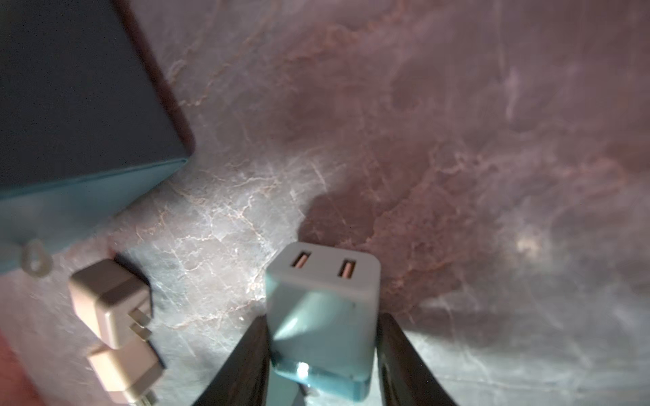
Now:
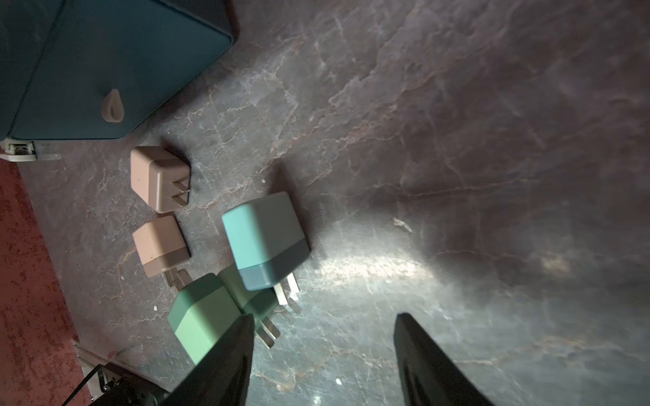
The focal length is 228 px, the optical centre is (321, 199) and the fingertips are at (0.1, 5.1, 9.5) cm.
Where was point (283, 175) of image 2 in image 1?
[264, 318]
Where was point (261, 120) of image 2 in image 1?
[230, 258]
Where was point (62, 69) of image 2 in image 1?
out of view
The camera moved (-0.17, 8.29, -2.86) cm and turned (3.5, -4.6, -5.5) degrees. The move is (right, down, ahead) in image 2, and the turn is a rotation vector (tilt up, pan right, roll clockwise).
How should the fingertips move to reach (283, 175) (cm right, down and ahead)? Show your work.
In image 1: (264, 318)
Lens distortion: small
With the camera's turn undone = (264, 318) rotated by (-3.5, 4.6, 5.5) degrees = (270, 329)
Disparity in y = 329 - 175 = 154 px
Pixels from centre = 329 - 199 = 130 px
Depth = (focal length * move down - pixels from centre * move ahead) / disparity = (228 * 8.29 - 130 * (-2.86)) / 154 = (1890.12 - (-371.8)) / 154 = 2261.92 / 154 = 14.7 cm
Right of the camera = (x - centre x) * depth / focal length = (283 - 321) * 14.7 / 228 = -2.5 cm
Down from the camera = (y - centre y) * depth / focal length = (175 - 199) * 14.7 / 228 = -1.5 cm
Offset = (right, down, depth) - fingertips = (-2.5, -1.5, 14.7) - (0.1, 5.1, 9.5) = (-2.6, -6.6, 5.2) cm
Is that point where the fingertips would close? no
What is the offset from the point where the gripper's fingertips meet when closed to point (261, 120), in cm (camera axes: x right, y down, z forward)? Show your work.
In image 1: (230, 258)
Lens distortion: small
With the camera's turn undone = (230, 258) rotated by (-3.5, 4.6, 5.5) degrees = (244, 263)
Disparity in y = 263 - 120 = 143 px
Pixels from centre = 263 - 199 = 64 px
Depth = (focal length * move down - pixels from centre * move ahead) / disparity = (228 * 8.29 - 64 * (-2.86)) / 143 = (1890.12 - (-183.04)) / 143 = 2073.16 / 143 = 14.5 cm
Right of the camera: about -3.8 cm
Down from the camera: about -4.7 cm
Offset = (right, down, depth) - fingertips = (-3.8, -4.7, 14.5) - (0.1, 5.1, 9.5) = (-3.9, -9.8, 5.0) cm
Is that point where the fingertips would close? no
